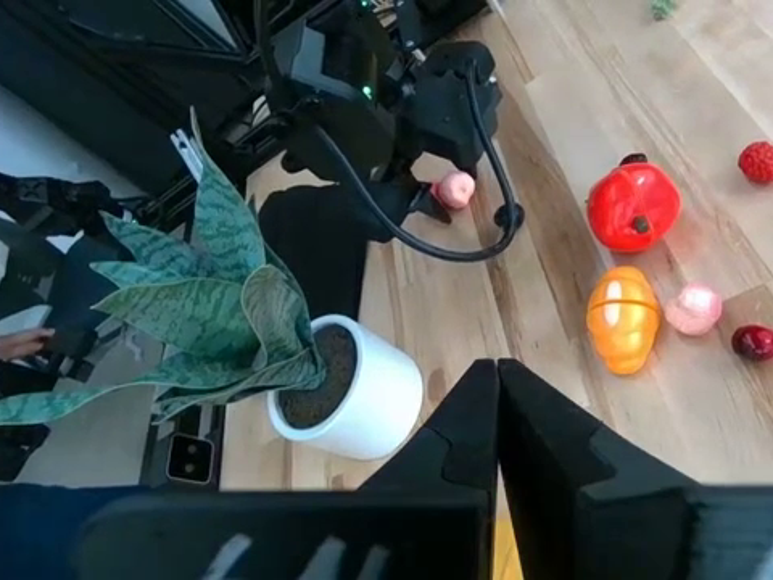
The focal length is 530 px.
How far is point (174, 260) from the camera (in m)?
0.350
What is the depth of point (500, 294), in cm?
42.3
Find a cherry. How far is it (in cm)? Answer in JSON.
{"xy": [754, 339], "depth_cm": 29.1}
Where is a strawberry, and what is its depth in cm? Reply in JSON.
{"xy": [760, 163], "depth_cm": 33.7}
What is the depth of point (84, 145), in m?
2.534
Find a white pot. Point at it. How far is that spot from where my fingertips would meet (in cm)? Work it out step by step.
Where the fingertips would meet: at (502, 379), depth ≈ 10.9 cm
White pot: at (364, 432), depth ≈ 37.9 cm
Ahead = object depth − fingertip depth = 37.9 − 10.9 = 27.0 cm
Right of the fingertips ≈ -7.3 cm
Down from the fingertips ≈ 8.4 cm
Total distance = √(ahead² + right² + down²) = √(27.0² + (-7.3)² + 8.4²) = 29.2 cm
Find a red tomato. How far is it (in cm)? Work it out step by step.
Location: (636, 198)
Edge pixels: (596, 237), (667, 179)
Apparent size = √((667 − 596)² + (237 − 179)²) = 92 px
Actual size ≈ 5.8 cm
Distance = focal length × actual size ÷ apparent size = 530 × 5.8 ÷ 92 = 33.4 cm
